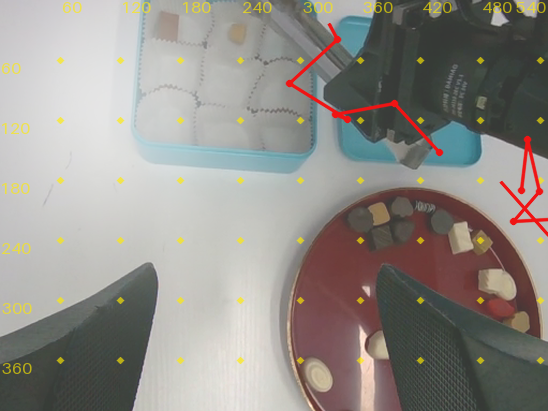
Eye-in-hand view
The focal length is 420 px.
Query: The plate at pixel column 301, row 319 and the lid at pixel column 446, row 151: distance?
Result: 10.9 inches
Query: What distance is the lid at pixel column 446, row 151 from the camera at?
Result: 20.6 inches
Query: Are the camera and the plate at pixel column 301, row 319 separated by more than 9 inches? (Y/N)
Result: Y
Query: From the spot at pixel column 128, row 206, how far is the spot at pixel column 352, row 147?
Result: 10.2 inches
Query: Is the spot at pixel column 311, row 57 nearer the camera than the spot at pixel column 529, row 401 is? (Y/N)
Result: N
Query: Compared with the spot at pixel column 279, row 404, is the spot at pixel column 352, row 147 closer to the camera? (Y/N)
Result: N
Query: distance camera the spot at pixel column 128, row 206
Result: 17.2 inches
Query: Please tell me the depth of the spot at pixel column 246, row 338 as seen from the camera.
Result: 17.0 inches
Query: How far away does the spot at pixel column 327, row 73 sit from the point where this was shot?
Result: 14.2 inches
